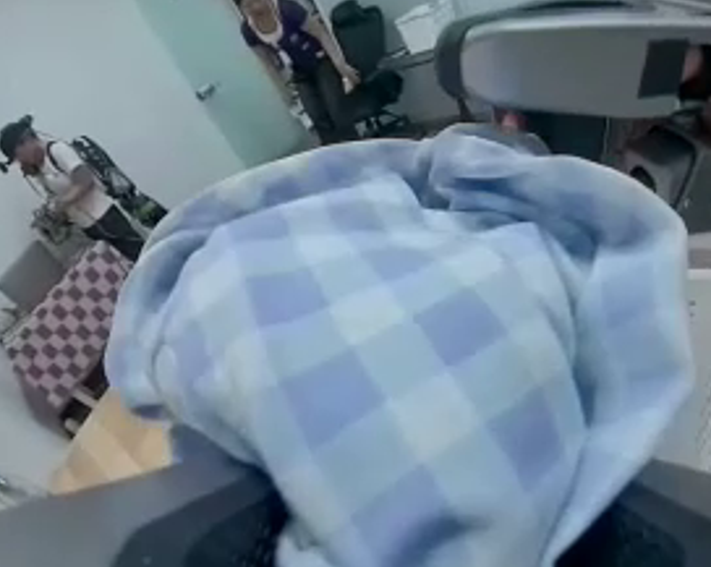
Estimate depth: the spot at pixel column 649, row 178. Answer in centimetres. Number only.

14

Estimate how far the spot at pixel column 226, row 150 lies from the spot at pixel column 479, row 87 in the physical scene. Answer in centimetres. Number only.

346

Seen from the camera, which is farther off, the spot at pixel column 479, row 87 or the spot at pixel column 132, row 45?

spot at pixel column 132, row 45

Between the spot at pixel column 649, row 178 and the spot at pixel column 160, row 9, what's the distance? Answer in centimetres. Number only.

359

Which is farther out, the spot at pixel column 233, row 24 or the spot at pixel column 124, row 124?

spot at pixel column 233, row 24

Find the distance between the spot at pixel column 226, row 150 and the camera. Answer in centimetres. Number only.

321

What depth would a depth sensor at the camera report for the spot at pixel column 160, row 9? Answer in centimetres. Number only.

258

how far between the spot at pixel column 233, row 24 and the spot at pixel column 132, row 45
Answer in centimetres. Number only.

95

